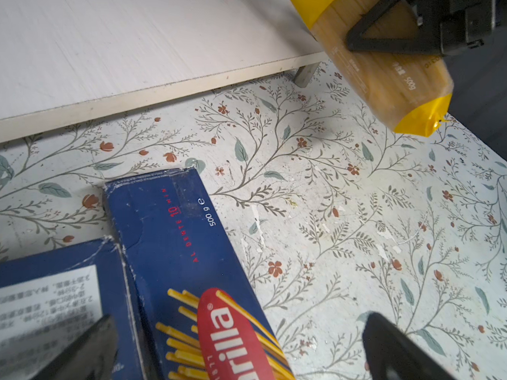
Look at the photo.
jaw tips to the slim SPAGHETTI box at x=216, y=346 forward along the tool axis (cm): 2.6
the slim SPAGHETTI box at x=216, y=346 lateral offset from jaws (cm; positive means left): +1.2
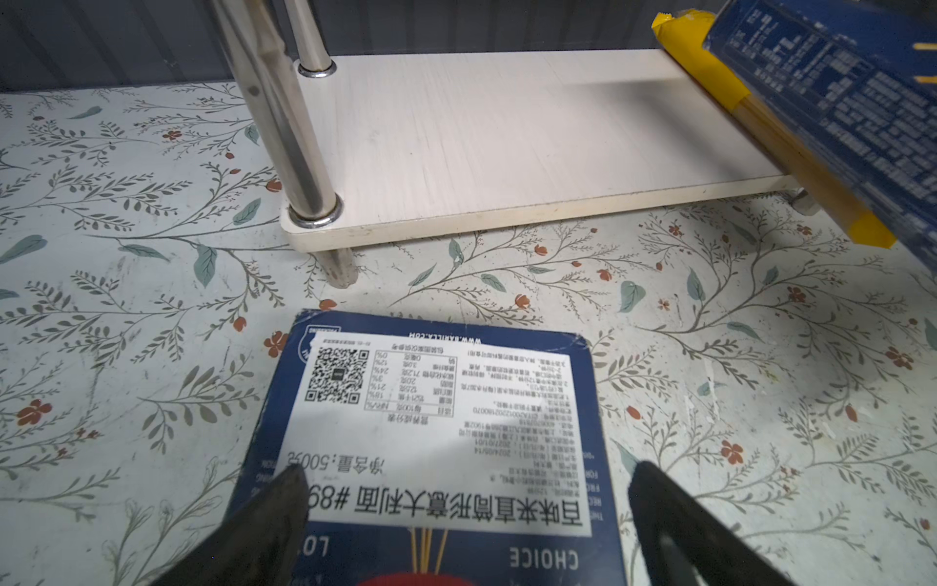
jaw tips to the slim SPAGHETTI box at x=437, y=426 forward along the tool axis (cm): 3.2
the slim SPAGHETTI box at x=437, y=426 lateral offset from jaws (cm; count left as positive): +1.1
